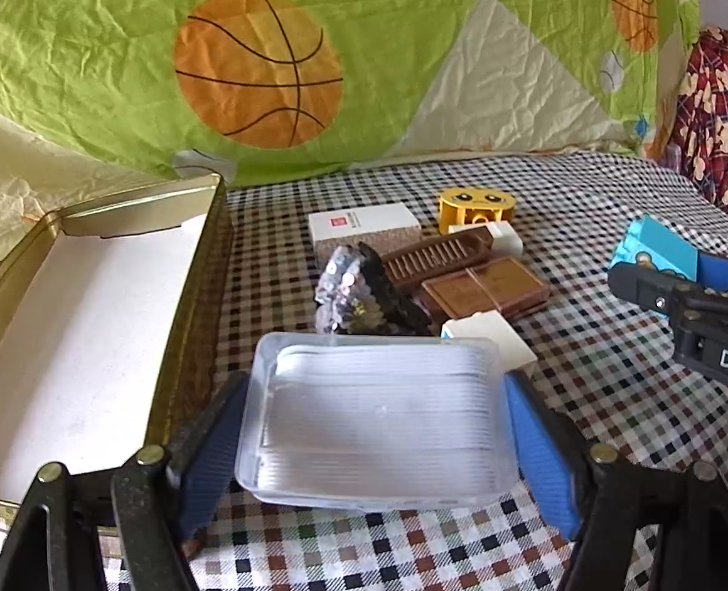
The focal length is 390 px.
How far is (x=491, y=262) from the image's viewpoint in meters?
0.246

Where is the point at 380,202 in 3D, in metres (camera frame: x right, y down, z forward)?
(0.015, -0.088, 0.354)

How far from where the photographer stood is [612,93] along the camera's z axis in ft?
1.406

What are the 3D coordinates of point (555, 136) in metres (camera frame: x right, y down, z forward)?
(0.262, -0.216, 0.445)

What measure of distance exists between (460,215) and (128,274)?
0.272 meters

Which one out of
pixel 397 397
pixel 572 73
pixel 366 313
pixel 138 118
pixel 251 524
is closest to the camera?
pixel 397 397

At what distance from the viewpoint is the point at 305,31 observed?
0.932ft

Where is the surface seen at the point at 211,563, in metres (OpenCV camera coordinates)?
(-0.062, 0.109, 0.118)

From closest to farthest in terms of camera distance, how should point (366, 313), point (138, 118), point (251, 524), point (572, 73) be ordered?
point (251, 524) → point (366, 313) → point (138, 118) → point (572, 73)

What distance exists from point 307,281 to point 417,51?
26.3cm

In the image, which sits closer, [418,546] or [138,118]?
[418,546]

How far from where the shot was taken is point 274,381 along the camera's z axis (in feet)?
0.360

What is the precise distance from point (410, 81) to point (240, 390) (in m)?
0.355

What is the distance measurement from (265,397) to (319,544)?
7.3 centimetres

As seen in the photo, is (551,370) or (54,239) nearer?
(551,370)

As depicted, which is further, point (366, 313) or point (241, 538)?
point (366, 313)

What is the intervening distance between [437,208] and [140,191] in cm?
27.7

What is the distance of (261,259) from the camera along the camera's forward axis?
0.289 metres

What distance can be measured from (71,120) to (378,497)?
39.0 centimetres

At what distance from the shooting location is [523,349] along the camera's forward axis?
0.546 ft

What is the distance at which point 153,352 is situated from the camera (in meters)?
0.205

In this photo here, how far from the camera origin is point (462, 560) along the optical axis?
0.395ft

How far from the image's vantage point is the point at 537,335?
215 millimetres
